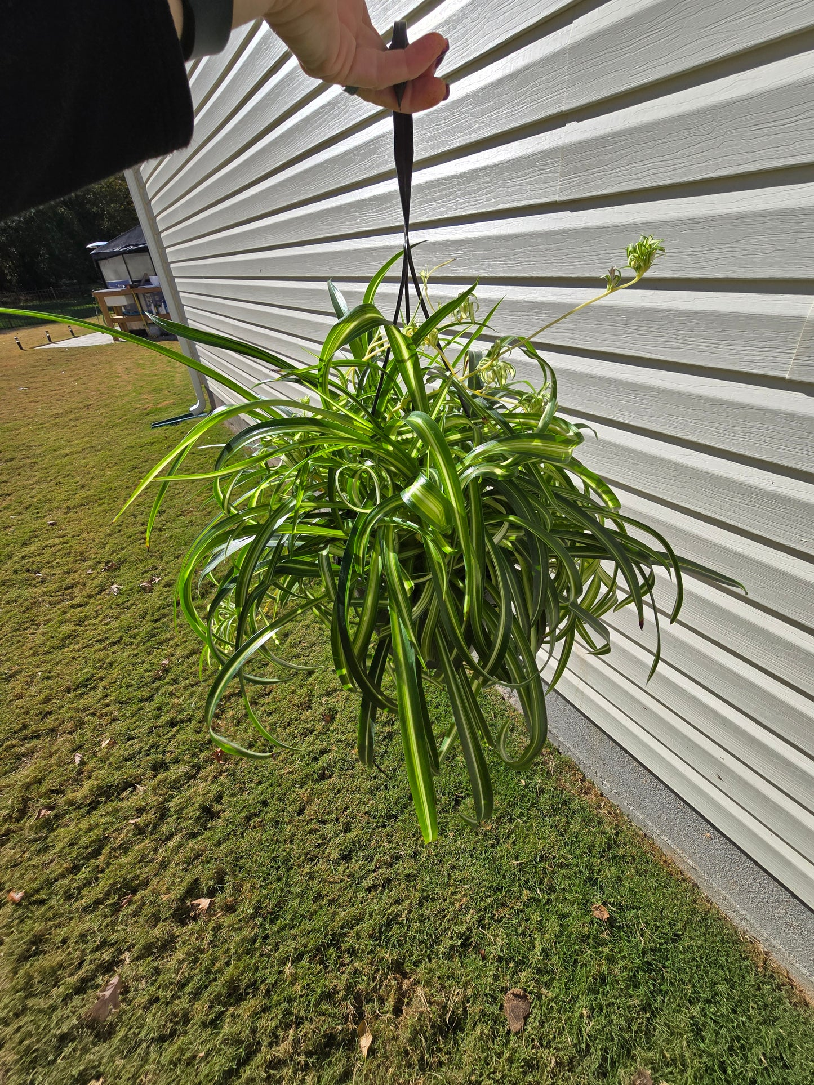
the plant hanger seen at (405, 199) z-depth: 0.46 meters.
